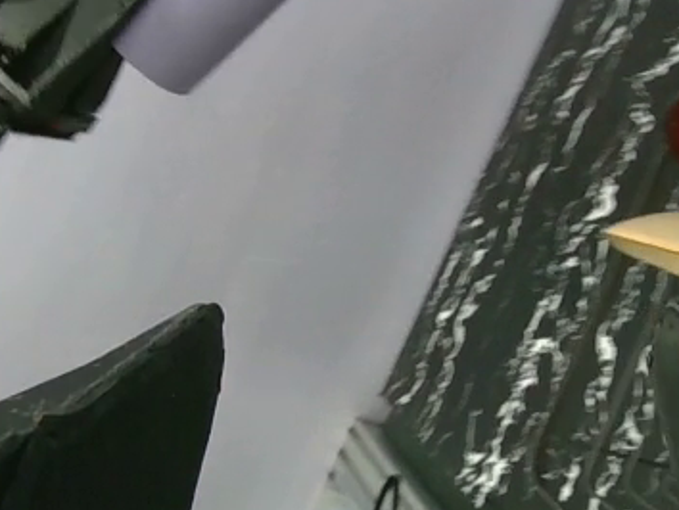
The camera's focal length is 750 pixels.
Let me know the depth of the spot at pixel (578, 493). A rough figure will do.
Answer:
It's about 55cm away.
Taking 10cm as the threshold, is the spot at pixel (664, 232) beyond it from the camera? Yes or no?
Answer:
Yes
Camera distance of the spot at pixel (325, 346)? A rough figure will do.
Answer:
About 89cm from the camera.
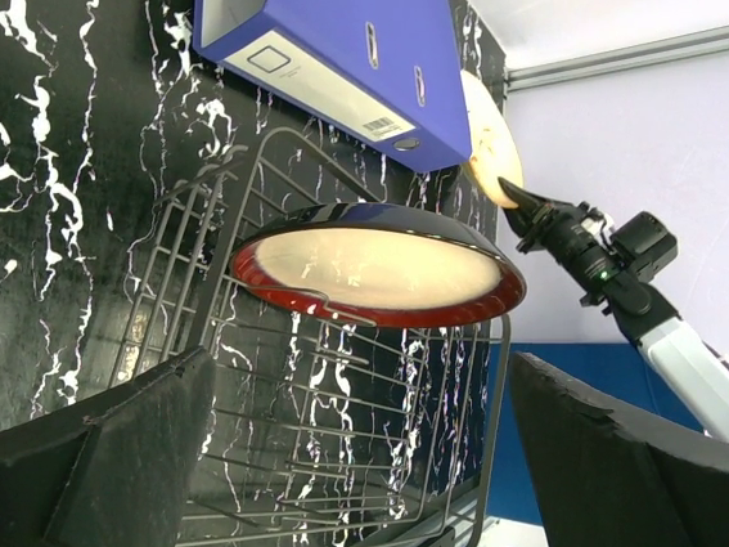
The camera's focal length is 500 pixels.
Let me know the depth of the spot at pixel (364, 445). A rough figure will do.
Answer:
It's about 53cm away.
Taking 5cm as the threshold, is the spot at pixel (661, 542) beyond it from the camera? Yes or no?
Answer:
Yes
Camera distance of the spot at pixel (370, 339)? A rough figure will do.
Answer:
About 53cm from the camera.
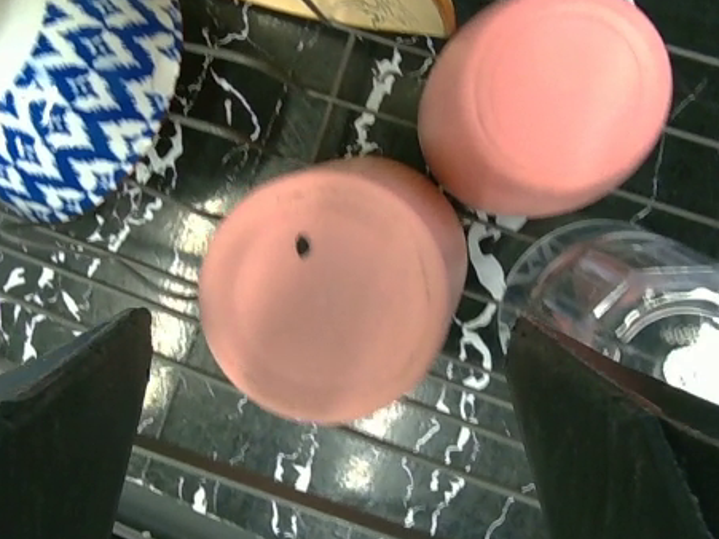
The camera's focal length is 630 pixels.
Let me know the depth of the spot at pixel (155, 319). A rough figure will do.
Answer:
It's about 31cm away.
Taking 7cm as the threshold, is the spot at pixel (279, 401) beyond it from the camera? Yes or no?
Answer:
Yes
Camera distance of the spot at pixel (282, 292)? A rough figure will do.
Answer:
About 15cm from the camera.
